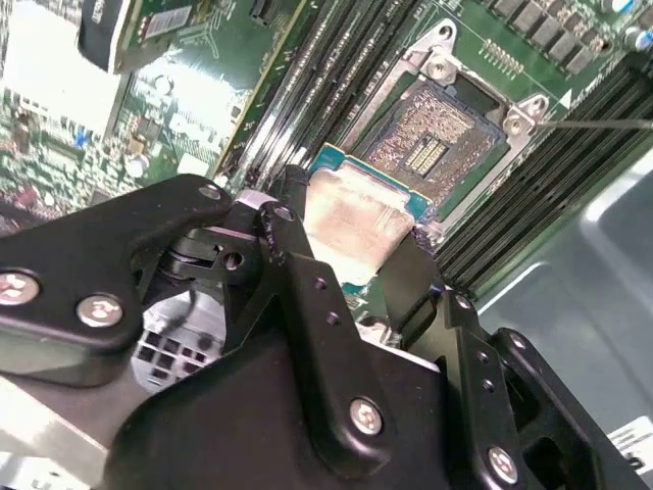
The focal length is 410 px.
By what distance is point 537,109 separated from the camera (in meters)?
0.19

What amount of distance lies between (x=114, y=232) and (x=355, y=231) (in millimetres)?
89

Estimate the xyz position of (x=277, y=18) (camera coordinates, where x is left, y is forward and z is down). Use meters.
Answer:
(0.020, 0.165, -0.092)

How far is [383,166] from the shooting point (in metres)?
0.20

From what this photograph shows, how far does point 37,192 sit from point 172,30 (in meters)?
0.14

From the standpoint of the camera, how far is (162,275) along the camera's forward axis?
0.314 feet

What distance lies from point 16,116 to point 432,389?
220 millimetres

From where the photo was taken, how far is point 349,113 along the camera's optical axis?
0.19 metres

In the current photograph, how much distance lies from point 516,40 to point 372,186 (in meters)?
0.10

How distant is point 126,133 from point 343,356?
17.6cm

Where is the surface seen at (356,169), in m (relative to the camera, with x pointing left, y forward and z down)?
(-0.011, 0.138, -0.025)

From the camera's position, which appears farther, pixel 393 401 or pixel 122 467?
pixel 393 401

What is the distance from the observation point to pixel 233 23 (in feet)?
0.55

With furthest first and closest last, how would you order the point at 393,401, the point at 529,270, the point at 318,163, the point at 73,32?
the point at 529,270, the point at 73,32, the point at 318,163, the point at 393,401

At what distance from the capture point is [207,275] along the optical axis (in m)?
0.10

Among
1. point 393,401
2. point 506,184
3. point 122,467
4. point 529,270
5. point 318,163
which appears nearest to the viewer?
point 122,467

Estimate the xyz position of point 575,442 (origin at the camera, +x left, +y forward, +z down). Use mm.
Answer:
(-54, 86, 43)

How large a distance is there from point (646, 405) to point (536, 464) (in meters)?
0.10

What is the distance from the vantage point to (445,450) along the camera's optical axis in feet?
0.24

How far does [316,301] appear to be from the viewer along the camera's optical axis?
0.08 metres

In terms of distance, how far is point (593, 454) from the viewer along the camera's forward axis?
0.08m

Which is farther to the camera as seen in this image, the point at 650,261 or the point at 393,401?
the point at 650,261

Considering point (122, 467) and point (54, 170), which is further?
point (54, 170)
